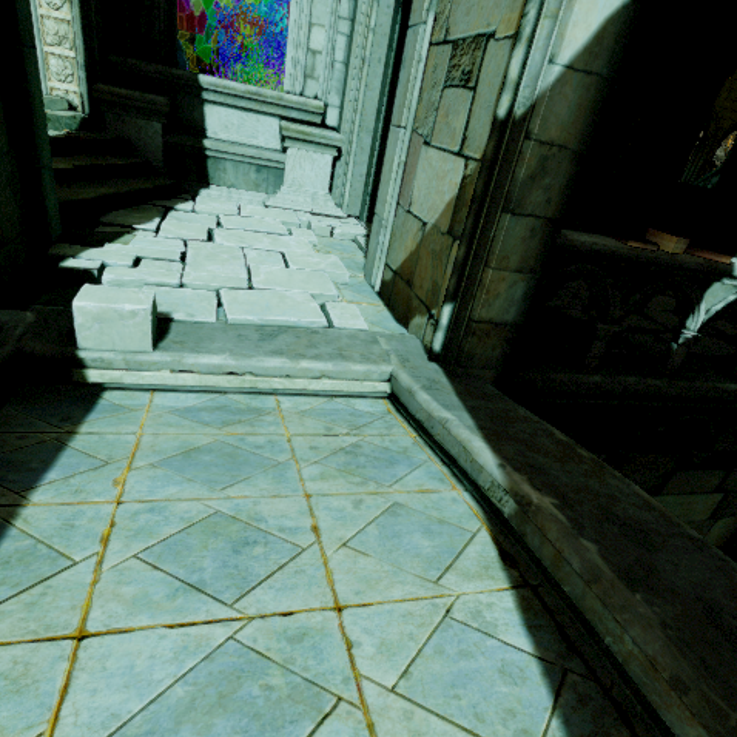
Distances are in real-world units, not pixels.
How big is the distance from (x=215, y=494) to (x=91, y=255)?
3.37 metres

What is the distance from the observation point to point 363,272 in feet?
21.3

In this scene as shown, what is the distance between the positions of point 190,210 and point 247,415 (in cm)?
471

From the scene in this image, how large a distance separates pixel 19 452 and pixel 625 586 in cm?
302

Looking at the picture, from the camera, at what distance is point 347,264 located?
668 cm

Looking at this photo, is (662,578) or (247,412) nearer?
(662,578)

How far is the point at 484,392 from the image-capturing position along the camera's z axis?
382 cm

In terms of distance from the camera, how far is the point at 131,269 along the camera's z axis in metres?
4.72

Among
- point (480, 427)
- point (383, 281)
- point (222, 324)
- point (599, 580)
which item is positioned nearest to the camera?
point (599, 580)

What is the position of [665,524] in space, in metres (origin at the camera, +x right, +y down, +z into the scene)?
(1.40, 0.74, 2.24)

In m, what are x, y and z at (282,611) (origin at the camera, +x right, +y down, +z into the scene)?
(-0.33, 0.95, 1.85)

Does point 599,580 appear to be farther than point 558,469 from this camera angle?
No

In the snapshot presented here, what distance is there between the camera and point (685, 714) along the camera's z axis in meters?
1.41

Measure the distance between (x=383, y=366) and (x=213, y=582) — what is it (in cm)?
245

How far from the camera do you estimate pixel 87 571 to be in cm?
190

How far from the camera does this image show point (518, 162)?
3.56m

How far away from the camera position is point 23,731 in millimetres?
1326

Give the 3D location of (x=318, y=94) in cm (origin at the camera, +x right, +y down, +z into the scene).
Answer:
(-81, -442, 855)

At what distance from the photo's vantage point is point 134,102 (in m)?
7.38

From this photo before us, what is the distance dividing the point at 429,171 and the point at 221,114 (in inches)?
193

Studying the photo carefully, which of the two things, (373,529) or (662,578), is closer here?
(662,578)

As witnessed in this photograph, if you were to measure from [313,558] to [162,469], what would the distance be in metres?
1.07

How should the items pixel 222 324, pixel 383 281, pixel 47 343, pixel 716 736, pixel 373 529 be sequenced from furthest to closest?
1. pixel 383 281
2. pixel 222 324
3. pixel 47 343
4. pixel 373 529
5. pixel 716 736
